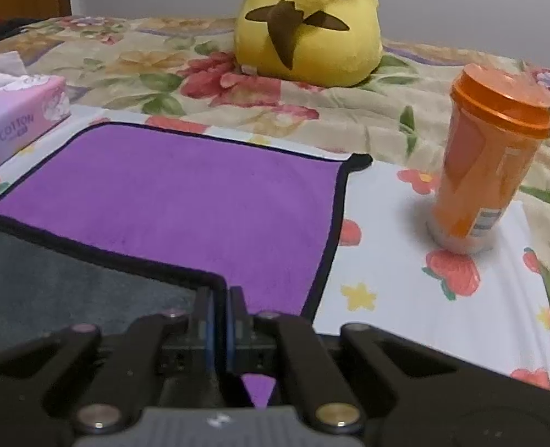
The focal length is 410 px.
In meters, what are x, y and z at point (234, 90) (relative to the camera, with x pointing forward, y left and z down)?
(0.556, 0.056, -0.189)

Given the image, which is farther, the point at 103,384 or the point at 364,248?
the point at 364,248

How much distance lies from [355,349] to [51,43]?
2.849 ft

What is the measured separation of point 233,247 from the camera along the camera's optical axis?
0.288m

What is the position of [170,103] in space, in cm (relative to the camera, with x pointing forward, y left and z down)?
(52.7, 14.1, -16.5)

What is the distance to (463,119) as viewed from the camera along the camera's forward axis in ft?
0.832

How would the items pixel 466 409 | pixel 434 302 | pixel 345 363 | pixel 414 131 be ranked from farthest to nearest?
1. pixel 414 131
2. pixel 434 302
3. pixel 345 363
4. pixel 466 409

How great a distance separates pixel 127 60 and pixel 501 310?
70.4 cm

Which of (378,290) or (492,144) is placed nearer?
(492,144)

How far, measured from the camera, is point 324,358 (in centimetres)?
7.7

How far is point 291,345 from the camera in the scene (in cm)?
8.3

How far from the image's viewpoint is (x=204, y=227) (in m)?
0.300

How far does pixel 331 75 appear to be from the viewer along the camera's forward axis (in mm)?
566

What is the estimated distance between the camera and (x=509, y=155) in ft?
0.778

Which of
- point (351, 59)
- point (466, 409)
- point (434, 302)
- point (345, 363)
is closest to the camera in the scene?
point (466, 409)

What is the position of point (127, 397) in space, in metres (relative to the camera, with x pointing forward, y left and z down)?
(0.059, 0.023, 0.029)

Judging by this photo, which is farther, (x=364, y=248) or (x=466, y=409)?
(x=364, y=248)

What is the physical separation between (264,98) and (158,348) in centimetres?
50.9

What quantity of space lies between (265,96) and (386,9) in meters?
1.115

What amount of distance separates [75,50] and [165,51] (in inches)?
7.33

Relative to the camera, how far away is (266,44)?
1.800 ft

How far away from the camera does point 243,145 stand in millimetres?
397

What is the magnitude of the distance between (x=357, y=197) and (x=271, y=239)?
0.325 feet
